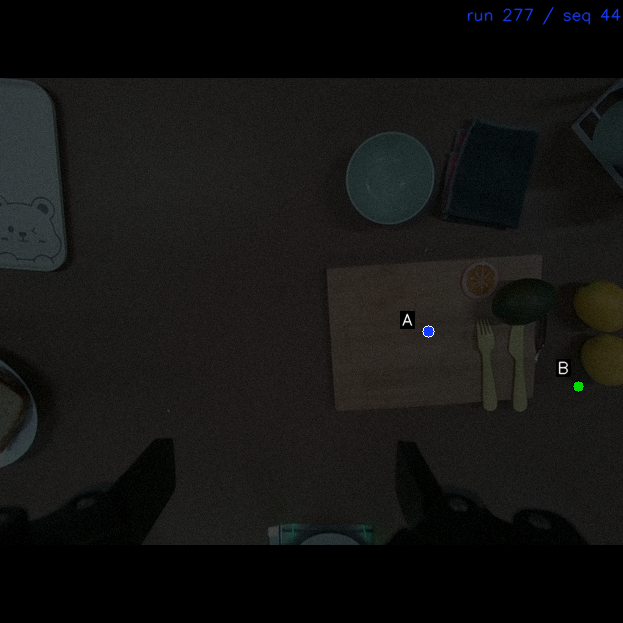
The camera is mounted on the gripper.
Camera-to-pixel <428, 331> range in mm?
About 591 mm.
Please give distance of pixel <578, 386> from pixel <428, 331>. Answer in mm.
About 281 mm.
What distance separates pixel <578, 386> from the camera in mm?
About 623 mm.
